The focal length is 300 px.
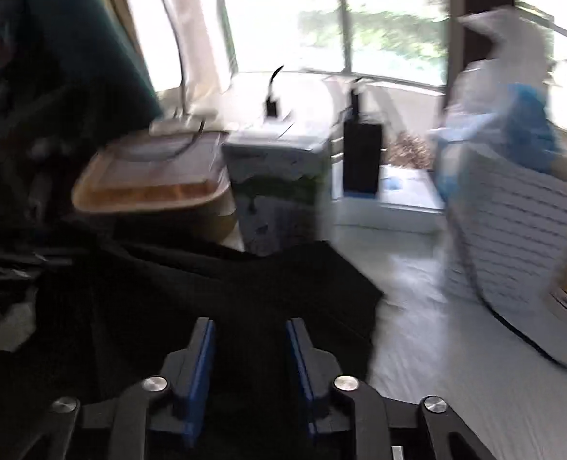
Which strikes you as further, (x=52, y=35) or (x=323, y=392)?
(x=52, y=35)

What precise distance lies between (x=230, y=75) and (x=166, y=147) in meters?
1.809

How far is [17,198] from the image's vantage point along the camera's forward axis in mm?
286

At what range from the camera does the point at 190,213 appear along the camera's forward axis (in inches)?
8.86

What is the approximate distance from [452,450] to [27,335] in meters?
0.303

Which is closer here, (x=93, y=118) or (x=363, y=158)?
(x=363, y=158)

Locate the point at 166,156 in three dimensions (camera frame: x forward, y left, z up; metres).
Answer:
(0.251, 0.105, 0.068)

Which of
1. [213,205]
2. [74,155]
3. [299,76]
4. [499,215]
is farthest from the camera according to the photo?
[299,76]

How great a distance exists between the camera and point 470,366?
152 mm

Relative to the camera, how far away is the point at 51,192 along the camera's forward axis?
269 mm

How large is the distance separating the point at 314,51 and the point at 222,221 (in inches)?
66.47

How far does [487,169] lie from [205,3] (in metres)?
1.961

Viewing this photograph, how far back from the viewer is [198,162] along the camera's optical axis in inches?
9.56

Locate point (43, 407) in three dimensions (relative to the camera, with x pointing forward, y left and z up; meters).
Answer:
(0.129, 0.166, -0.124)

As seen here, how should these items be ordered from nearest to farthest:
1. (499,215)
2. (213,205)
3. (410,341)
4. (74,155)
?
(499,215), (410,341), (213,205), (74,155)

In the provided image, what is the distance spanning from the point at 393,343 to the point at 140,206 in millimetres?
210

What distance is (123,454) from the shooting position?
0.142ft

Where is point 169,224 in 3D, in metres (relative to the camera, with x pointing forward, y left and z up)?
(0.229, 0.092, 0.005)

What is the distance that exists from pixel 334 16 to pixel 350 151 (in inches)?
63.62

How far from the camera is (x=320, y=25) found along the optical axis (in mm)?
1409

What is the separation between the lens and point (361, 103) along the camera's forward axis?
22.4 centimetres

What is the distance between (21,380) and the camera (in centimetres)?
13.9

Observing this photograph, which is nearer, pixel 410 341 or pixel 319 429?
pixel 319 429
